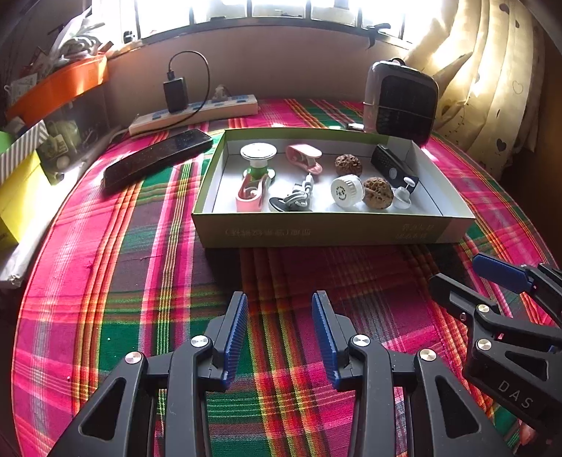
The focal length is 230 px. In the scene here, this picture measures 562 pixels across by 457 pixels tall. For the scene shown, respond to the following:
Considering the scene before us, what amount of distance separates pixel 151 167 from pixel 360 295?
0.880 ft

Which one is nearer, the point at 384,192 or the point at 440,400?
the point at 440,400

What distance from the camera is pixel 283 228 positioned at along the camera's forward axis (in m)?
0.153

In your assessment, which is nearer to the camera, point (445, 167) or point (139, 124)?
point (445, 167)

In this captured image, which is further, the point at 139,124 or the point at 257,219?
the point at 139,124

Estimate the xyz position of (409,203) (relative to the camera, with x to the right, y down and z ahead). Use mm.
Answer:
(125, -26, 194)

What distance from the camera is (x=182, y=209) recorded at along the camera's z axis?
201 millimetres

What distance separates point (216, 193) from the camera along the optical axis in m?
0.208

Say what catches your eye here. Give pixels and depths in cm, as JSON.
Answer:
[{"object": "green-and-white spool", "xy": [259, 156], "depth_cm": 20.0}, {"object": "white cap", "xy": [347, 191], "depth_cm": 18.6}, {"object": "black remote", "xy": [158, 157], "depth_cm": 25.3}, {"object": "shallow green cardboard box", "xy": [330, 229], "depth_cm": 15.5}, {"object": "power strip", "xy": [215, 111], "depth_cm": 36.2}]

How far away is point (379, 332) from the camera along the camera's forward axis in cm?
12.4

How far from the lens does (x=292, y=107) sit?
1.393ft

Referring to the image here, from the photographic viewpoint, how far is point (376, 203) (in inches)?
7.44

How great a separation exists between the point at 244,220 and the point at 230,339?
0.083 meters

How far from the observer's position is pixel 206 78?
440mm

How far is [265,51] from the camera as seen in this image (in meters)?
0.417

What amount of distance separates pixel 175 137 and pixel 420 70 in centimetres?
61.2

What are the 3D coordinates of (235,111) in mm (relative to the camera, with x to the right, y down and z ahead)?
(-82, -215, 371)

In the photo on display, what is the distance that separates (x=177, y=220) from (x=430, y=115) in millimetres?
365
